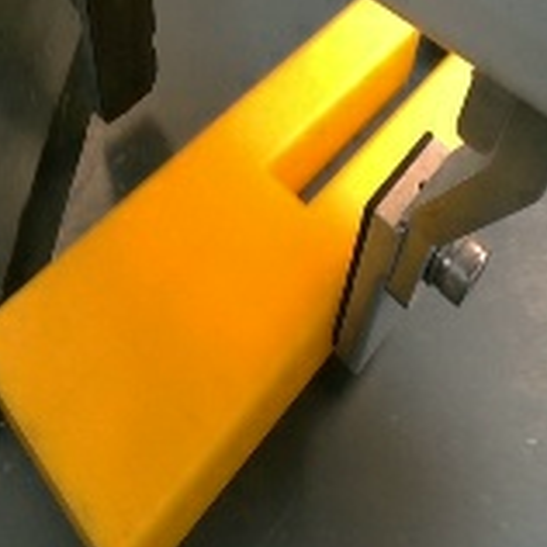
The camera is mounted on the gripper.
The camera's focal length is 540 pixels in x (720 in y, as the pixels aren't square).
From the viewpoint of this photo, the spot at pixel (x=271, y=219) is 5.3 inches away.
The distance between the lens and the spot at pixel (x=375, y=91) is 6.8 inches.
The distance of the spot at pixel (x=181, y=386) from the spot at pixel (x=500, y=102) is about 2.7 inches.
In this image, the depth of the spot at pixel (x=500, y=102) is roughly 3.6 inches.
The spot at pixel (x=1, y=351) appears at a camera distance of 4.3 inches.
